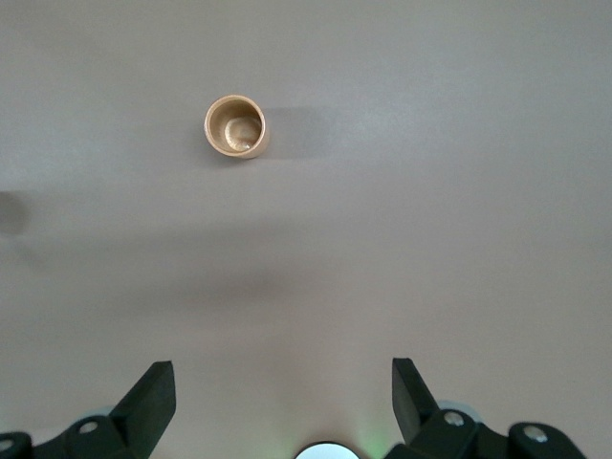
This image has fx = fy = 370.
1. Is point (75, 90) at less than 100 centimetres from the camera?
yes
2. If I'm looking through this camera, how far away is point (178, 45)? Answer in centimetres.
around 59.2 centimetres
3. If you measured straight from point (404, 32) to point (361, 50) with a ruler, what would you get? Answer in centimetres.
around 7.1 centimetres
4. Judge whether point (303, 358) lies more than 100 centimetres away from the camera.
no
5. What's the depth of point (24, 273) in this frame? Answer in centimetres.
around 66.2 centimetres
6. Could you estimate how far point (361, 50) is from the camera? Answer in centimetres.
around 59.1 centimetres
